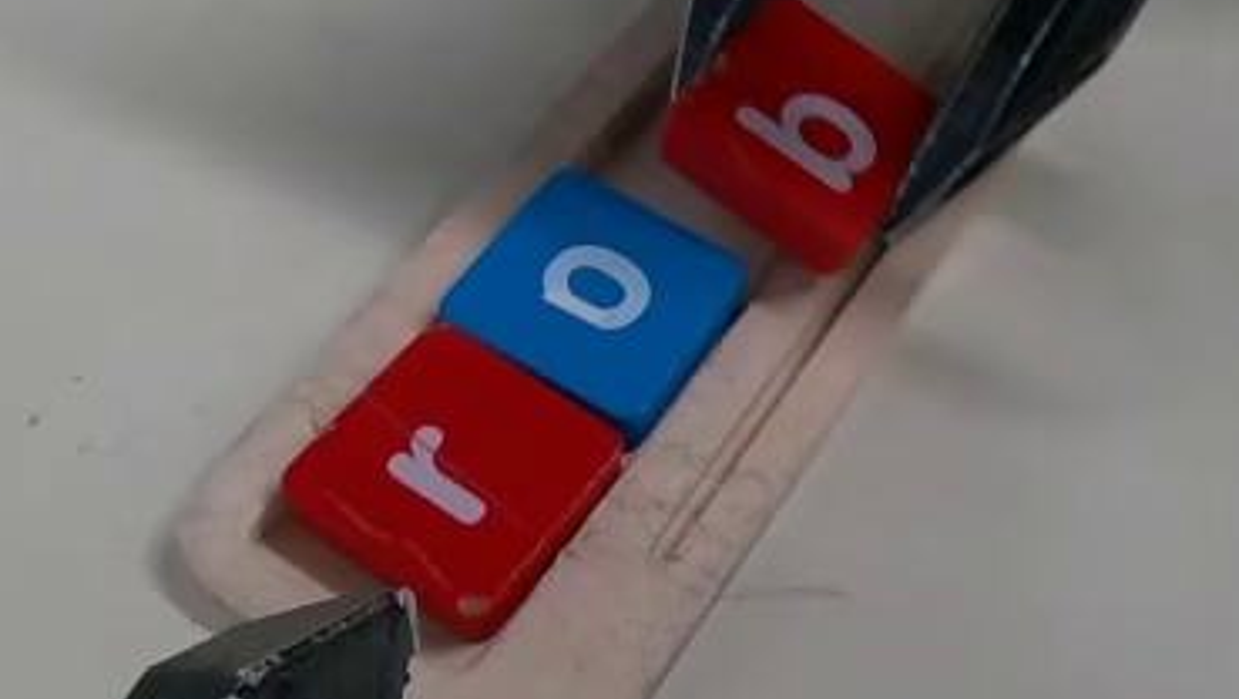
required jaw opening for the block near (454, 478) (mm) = 31
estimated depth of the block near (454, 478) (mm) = 159
